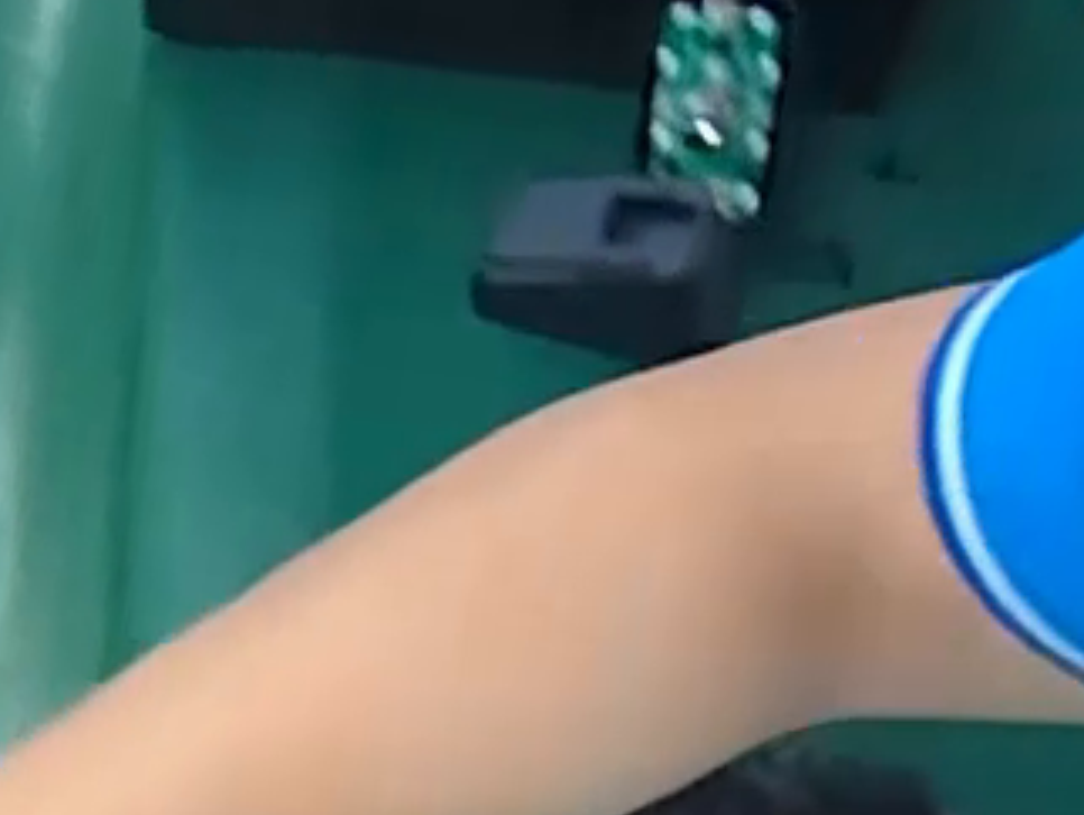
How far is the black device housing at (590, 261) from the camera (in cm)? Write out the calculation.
Endpoints: (472, 275), (742, 274)
Real size ≈ 7.4 cm
Size in pixels = sqrt((742 - 472)^2 + (275 - 274)^2) = 270 px
Focal length ≈ 1890 px
Distance from the camera = focal length * real size / size in pixels = 1890 * 7.4 / 270 = 51.8 cm
